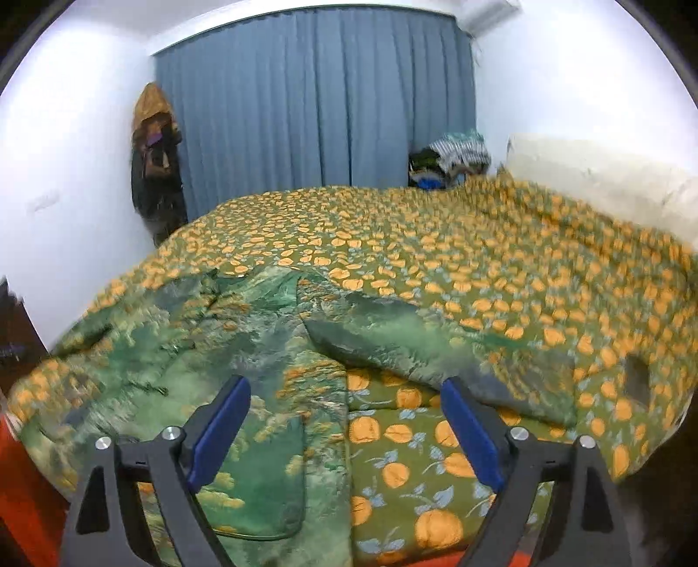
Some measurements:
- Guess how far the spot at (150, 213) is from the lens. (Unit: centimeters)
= 172.2
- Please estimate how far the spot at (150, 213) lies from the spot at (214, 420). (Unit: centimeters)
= 243.2
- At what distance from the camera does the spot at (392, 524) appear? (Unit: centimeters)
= 18.2
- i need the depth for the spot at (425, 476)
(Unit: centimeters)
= 22.5
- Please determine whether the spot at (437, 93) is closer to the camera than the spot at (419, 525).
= No
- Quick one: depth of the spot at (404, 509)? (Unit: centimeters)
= 19.6
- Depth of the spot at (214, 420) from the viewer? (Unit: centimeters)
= 8.5
